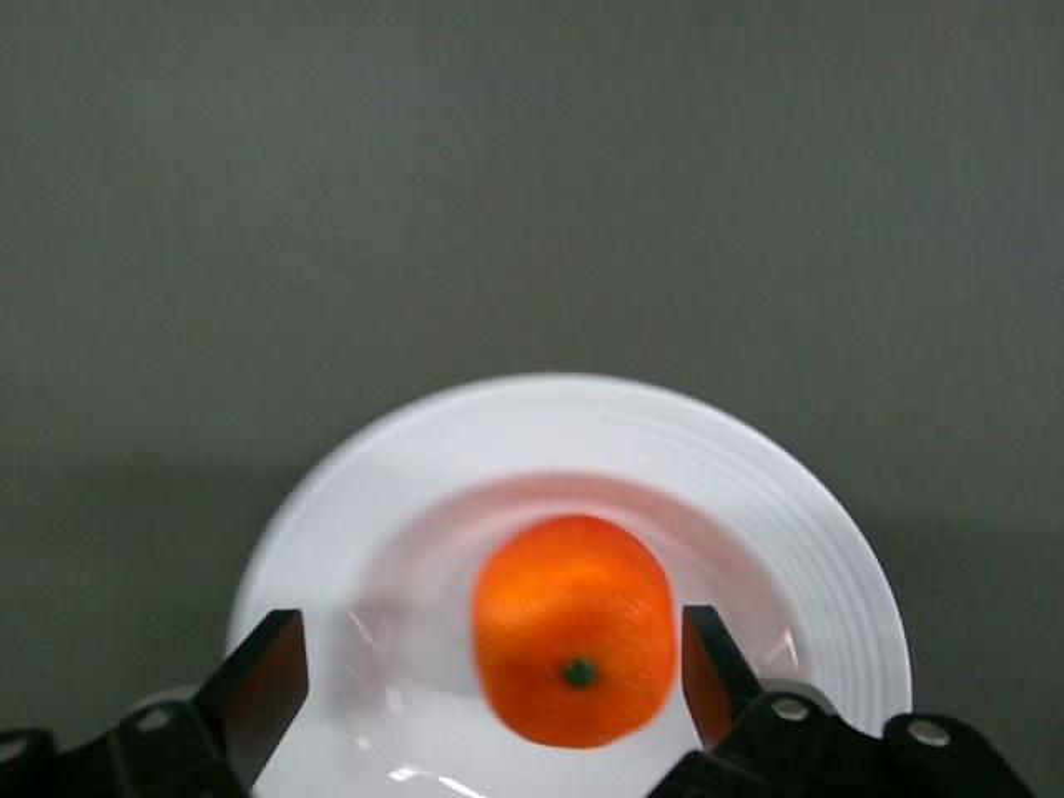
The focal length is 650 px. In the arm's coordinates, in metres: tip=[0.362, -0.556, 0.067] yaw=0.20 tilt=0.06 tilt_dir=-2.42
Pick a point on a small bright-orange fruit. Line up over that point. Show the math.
Small bright-orange fruit: at (574, 629)
Where the gripper would land: (503, 619)
Offset right in the image ≈ 0.020 m
Offset up in the image ≈ 0.000 m
Image right, in the arm's axes = (cos(yaw), sin(yaw)) = (cos(0.20), sin(0.20)) = (0.980, 0.199)
Image up, in the arm's axes = (-sin(yaw), cos(yaw)) = (-0.199, 0.980)
Move = offset right · image right + offset up · image up = 0.020 · (0.980, 0.199) + 0.000 · (-0.199, 0.980) = (0.020, 0.004) m
New position = tip + move = (0.362, -0.556) + (0.020, 0.004) = (0.382, -0.552) m
Length of the move = √(0.020² + 0.004²) = 0.02040 m
Lined up before moving (within 0.02 m)? 0.02040 ≥ 0.02, so no
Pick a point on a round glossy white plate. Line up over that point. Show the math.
Round glossy white plate: at (798, 516)
Where the gripper would land: (503, 619)
Offset right in the image ≈ 0.089 m
Offset up in the image ≈ 0.023 m
Image right, in the arm's axes = (cos(yaw), sin(yaw)) = (cos(0.20), sin(0.20)) = (0.980, 0.199)
Image up, in the arm's axes = (-sin(yaw), cos(yaw)) = (-0.199, 0.980)
Move = offset right · image right + offset up · image up = 0.089 · (0.980, 0.199) + 0.023 · (-0.199, 0.980) = (0.083, 0.040) m
New position = tip + move = (0.362, -0.556) + (0.083, 0.040) = (0.445, -0.516) m
Length of the move = √(0.083² + 0.040²) = 0.092 m
Lined up before moving (within 0.02 m)? 0.092 ≥ 0.02, so no
